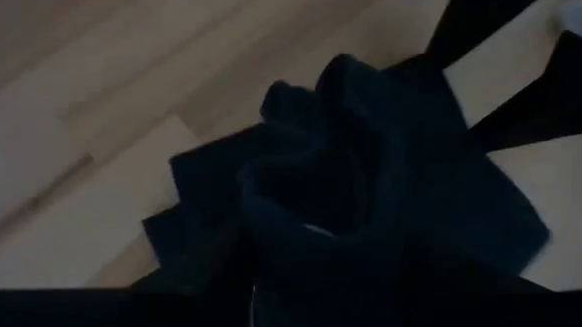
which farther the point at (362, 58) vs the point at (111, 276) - the point at (362, 58)
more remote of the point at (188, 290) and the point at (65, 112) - the point at (65, 112)
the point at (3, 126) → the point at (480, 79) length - 29.9 centimetres
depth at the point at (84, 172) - 18.1 centimetres
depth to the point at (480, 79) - 22.4 centimetres
